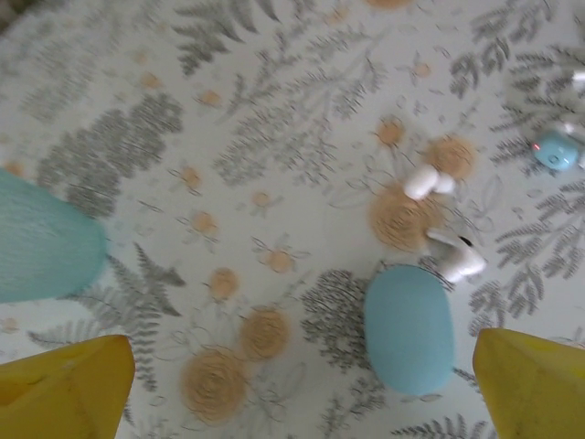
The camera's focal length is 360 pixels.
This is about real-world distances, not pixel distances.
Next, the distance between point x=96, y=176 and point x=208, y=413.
Around 187 mm, point to point.
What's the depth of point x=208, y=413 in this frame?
It's roughly 201 mm from the lens.
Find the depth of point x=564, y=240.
Roughly 184 mm from the viewpoint.
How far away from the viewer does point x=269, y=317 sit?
I'd say 208 mm.
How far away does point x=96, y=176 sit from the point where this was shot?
It's roughly 267 mm from the lens.
